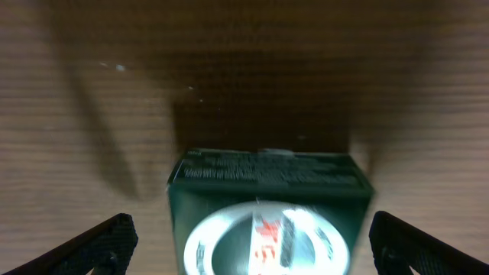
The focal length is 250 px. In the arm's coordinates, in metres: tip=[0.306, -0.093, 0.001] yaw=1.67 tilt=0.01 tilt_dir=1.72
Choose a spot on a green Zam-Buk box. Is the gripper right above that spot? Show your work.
Green Zam-Buk box: at (269, 205)
Spot straight below the gripper: (244, 225)
Gap right in the image: about 0.007 m
Gap up in the image: about 0.021 m
Image right, in the arm's axes = (cos(yaw), sin(yaw)) = (cos(1.67), sin(1.67)) = (-0.099, 0.995)
Image up, in the arm's axes = (-sin(yaw), cos(yaw)) = (-0.995, -0.099)
Move = gap right * image right + gap up * image up = 0.007 * (-0.099, 0.995) + 0.021 * (-0.995, -0.099) = (-0.022, 0.005) m
Goal = tip + move = (0.306, -0.093) + (-0.022, 0.005) = (0.284, -0.088) m
Distance to move = sqrt((-0.022)^2 + 0.005^2) = 0.023 m
Lined up (within 0.02 m)? 0.023 >= 0.02, so no
